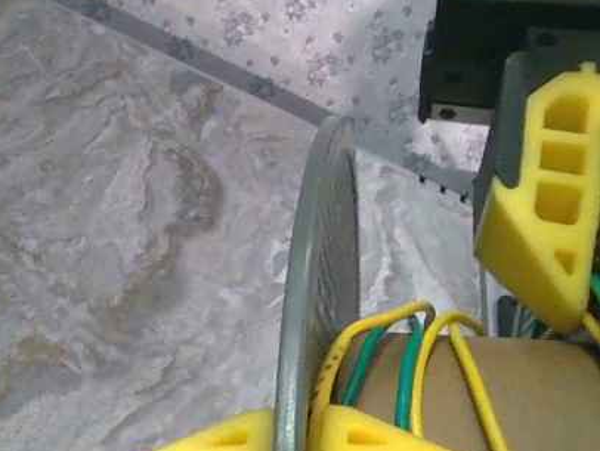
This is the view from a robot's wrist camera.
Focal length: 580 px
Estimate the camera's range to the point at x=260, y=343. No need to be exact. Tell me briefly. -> Depth: 47 centimetres.
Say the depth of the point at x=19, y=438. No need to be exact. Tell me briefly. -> Close to 35 centimetres.
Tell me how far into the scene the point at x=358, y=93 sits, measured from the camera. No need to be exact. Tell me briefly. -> About 75 centimetres.
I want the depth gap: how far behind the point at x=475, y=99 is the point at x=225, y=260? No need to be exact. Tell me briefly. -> About 31 centimetres further away.
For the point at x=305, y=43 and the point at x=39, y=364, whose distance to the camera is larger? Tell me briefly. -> The point at x=305, y=43.
